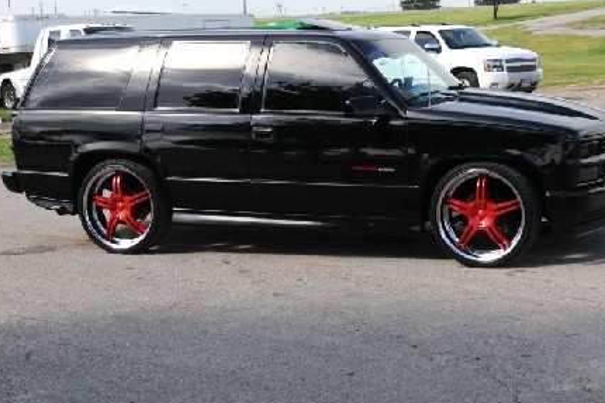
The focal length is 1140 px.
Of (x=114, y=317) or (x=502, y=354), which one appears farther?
(x=114, y=317)

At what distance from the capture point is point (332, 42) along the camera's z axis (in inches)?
333

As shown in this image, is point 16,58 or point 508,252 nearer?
point 508,252

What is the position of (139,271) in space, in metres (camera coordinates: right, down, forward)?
(-1.20, 0.51, 8.39)

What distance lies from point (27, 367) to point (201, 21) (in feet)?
97.2

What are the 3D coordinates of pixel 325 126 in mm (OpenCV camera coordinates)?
(170, -550, 8300)

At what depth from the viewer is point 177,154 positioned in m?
8.77

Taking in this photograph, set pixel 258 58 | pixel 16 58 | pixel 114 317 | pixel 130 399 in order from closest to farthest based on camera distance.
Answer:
pixel 130 399 < pixel 114 317 < pixel 258 58 < pixel 16 58

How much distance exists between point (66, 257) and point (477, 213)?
3.29 m

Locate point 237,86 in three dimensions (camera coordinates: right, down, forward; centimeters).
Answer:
(-50, -87, 862)

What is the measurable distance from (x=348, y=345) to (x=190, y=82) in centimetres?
336

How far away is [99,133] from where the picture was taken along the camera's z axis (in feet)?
29.4

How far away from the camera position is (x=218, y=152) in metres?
8.63

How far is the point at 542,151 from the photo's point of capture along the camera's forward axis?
25.5 ft

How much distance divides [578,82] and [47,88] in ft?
76.3

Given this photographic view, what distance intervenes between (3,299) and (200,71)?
2389 mm

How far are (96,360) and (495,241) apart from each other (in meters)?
3.22

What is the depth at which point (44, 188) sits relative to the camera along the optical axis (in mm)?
9301

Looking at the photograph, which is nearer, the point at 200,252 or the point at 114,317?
the point at 114,317

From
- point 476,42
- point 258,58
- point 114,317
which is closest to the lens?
point 114,317

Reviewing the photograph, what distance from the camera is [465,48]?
24806mm

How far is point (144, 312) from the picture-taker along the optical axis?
23.2ft

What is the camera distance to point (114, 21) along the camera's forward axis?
105ft
